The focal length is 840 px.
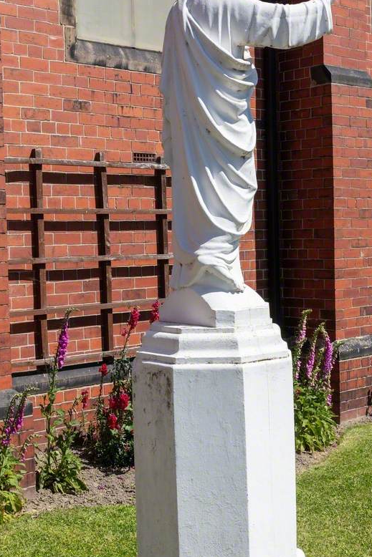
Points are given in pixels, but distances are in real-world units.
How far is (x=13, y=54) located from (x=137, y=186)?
161cm

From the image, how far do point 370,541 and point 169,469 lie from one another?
184 centimetres

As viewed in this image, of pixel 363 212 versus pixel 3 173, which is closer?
pixel 3 173

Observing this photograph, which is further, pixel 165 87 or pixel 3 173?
pixel 3 173

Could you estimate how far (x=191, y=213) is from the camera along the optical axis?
13.7ft

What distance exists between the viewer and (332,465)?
269 inches

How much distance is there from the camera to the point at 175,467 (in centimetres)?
398

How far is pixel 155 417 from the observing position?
4068mm

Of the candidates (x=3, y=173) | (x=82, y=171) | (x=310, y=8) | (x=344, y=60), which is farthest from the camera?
(x=344, y=60)

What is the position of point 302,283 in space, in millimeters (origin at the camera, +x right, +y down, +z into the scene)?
(1207, 48, 8656)

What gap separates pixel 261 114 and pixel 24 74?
2.96m

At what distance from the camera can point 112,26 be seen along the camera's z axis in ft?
24.5

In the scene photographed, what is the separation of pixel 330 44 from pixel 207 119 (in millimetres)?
4716

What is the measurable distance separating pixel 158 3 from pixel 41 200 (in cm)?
239

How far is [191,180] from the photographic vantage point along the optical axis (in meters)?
4.12

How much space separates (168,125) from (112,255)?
122 inches

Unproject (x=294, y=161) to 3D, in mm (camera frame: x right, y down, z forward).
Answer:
(1124, -1217, 8699)

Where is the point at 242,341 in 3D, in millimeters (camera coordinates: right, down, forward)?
(269, 298, 3991)

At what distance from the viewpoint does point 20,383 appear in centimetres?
670

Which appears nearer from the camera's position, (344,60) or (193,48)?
(193,48)

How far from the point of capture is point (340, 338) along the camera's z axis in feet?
27.4

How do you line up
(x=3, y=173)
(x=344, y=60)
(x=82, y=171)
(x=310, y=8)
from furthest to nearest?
(x=344, y=60) → (x=82, y=171) → (x=3, y=173) → (x=310, y=8)

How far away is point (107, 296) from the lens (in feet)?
24.0
